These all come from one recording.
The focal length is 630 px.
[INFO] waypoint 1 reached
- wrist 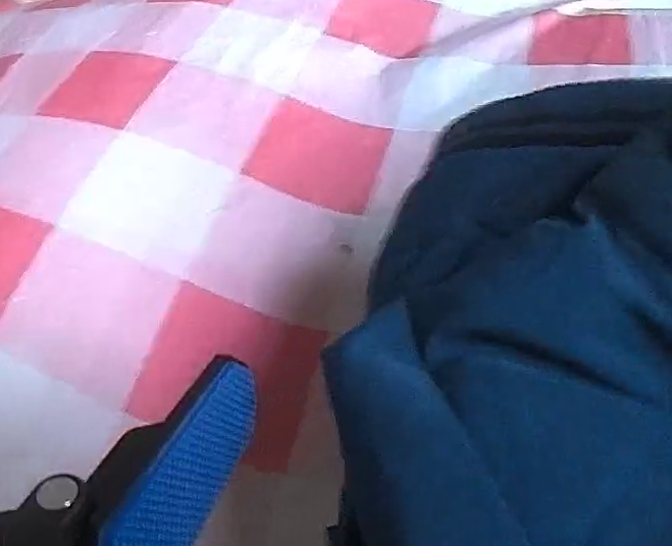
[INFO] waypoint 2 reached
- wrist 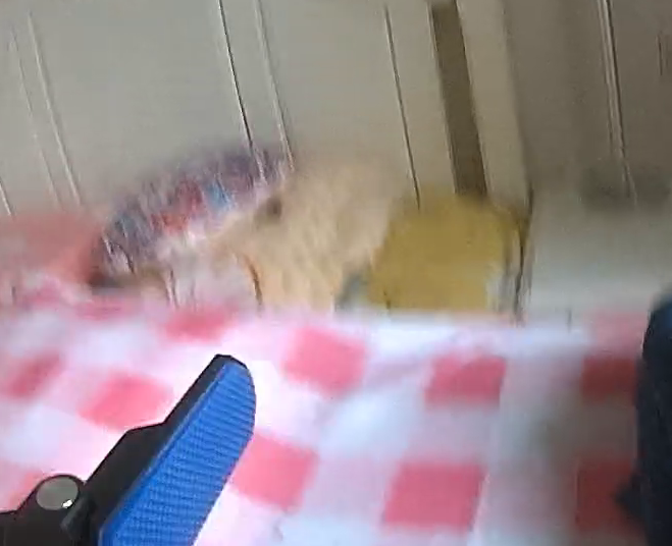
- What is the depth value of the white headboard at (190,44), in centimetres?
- Roughly 120.1 centimetres
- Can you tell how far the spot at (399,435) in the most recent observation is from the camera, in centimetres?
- Roughly 43.2 centimetres
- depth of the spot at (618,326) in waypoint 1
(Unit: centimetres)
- Roughly 10.2 centimetres
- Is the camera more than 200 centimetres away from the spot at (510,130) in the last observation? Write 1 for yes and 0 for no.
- 0
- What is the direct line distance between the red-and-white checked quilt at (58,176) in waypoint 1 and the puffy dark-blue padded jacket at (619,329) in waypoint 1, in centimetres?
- Roughly 23.3 centimetres
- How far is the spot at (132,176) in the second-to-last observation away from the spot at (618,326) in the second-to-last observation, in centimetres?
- Roughly 21.1 centimetres
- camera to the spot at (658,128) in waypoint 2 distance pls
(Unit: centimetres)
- Roughly 99.6 centimetres
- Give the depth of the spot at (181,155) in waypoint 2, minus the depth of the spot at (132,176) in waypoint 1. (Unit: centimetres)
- 106.9 centimetres
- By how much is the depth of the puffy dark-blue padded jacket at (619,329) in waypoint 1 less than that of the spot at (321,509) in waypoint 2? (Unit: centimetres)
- 28.8 centimetres
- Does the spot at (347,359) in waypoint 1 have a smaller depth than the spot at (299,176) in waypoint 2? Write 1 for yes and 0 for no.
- 1
